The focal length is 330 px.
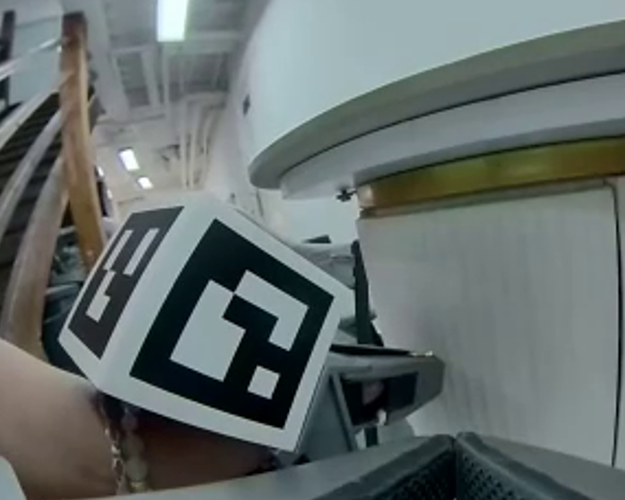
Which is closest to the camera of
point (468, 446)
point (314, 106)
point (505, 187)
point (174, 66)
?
point (468, 446)

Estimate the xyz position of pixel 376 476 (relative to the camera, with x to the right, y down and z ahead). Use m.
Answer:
(0.012, 0.056, 0.073)

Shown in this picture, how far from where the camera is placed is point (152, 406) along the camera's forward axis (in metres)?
0.095

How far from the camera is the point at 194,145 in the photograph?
565.9 cm

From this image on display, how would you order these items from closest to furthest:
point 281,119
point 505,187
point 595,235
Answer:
point 595,235 < point 505,187 < point 281,119

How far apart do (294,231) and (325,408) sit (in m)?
2.592

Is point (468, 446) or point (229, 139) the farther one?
point (229, 139)

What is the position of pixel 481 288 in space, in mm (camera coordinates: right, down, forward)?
(110, 26, 201)

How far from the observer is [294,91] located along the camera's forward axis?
2.080 m

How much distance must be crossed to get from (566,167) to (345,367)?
16.6cm

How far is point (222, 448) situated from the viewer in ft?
0.360

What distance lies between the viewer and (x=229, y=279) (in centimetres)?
11.6

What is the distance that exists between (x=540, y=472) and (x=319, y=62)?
1.956 m

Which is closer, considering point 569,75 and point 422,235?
point 569,75

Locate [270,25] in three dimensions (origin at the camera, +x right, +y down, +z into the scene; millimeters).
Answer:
(-417, -1659, 2408)

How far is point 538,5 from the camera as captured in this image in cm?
56.2

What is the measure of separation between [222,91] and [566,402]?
195.45 inches

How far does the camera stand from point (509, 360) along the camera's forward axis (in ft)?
0.644

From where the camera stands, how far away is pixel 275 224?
3.285 meters

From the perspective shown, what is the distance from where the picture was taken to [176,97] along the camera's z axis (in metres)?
4.441

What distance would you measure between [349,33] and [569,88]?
1566mm

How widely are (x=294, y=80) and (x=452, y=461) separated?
228.3cm

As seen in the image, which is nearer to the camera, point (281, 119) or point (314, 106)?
point (314, 106)
